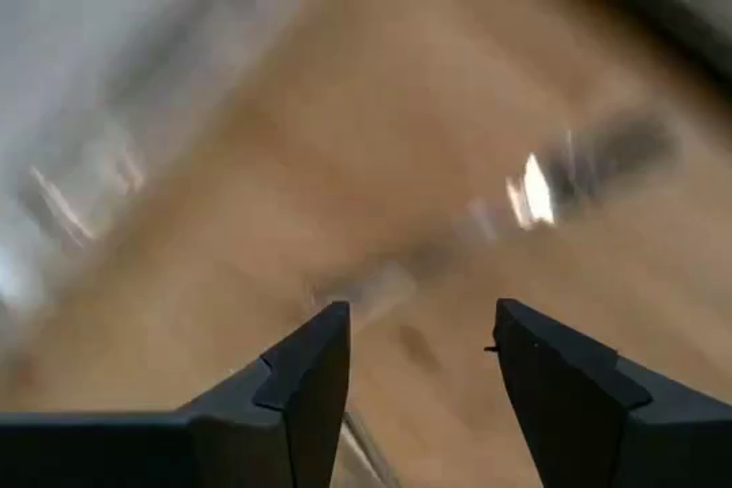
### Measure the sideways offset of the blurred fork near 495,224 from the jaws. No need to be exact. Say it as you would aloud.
Forty-five millimetres to the right

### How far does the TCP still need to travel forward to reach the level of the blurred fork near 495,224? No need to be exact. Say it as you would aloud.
One hundred eighteen millimetres

